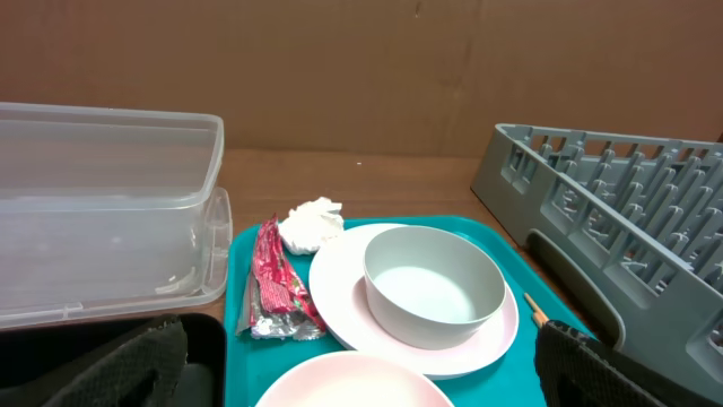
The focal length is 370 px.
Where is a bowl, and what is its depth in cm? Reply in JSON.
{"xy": [433, 277], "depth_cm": 36.2}
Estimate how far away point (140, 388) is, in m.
0.079
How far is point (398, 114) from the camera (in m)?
0.617
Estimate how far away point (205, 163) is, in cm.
41.5
